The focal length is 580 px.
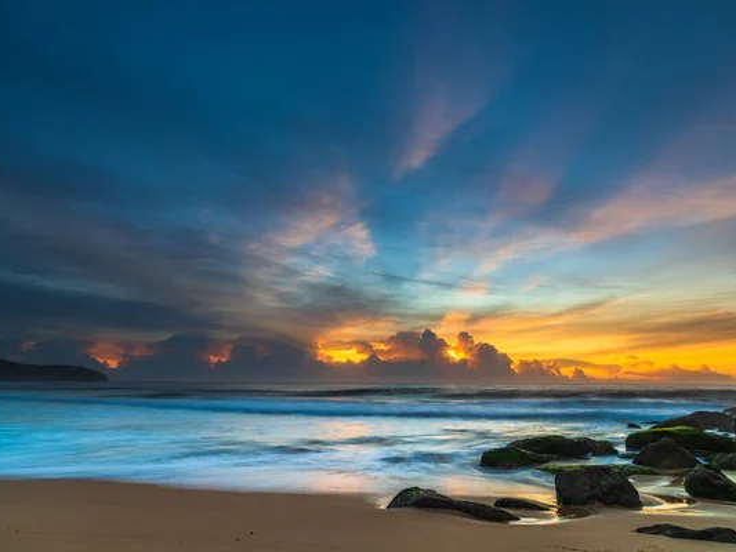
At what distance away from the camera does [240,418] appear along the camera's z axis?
3801 centimetres

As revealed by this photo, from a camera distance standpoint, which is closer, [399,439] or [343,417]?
[399,439]

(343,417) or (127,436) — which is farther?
(343,417)

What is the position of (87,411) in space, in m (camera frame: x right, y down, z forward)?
(-20.04, 9.77, 41.63)

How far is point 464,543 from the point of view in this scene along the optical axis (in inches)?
277

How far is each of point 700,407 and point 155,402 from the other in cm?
5417

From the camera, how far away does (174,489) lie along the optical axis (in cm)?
1166

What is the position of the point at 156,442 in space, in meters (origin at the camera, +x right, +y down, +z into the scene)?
(-7.98, 6.31, 21.94)

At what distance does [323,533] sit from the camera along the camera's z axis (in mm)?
7713

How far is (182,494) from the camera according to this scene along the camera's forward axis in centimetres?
1094

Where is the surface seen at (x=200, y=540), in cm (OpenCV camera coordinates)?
(-203, 322, 704)

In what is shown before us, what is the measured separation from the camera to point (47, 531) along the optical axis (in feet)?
24.4

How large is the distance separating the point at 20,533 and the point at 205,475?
6637 mm

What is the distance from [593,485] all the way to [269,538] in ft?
18.9

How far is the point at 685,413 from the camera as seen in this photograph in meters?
45.2

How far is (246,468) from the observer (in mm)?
15110

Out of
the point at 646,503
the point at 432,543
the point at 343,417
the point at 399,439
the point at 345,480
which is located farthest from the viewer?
the point at 343,417

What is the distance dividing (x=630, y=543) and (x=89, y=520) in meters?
7.24

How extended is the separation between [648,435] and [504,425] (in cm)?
1451

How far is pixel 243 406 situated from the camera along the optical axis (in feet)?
179

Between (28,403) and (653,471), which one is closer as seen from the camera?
(653,471)

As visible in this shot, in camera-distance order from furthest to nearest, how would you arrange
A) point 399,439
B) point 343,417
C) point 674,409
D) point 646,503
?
point 674,409, point 343,417, point 399,439, point 646,503

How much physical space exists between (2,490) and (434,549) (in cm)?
896
